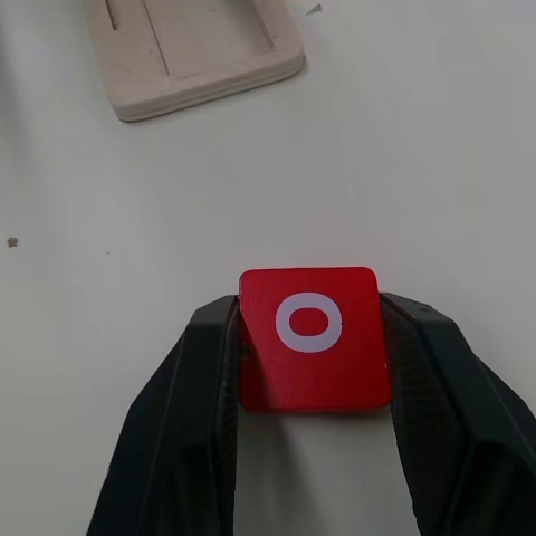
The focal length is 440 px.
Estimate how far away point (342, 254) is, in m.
0.124
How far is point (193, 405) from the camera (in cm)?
6.3
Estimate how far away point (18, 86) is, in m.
0.156
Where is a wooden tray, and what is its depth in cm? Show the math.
Location: (172, 55)
Opposite edges: (99, 60), (303, 60)
Span in the image = 303 - 99 = 204 px
Actual span ≈ 7.0 cm
Depth = focal length · actual span / span in the image = 440 · 7.0 / 204 = 15.1 cm
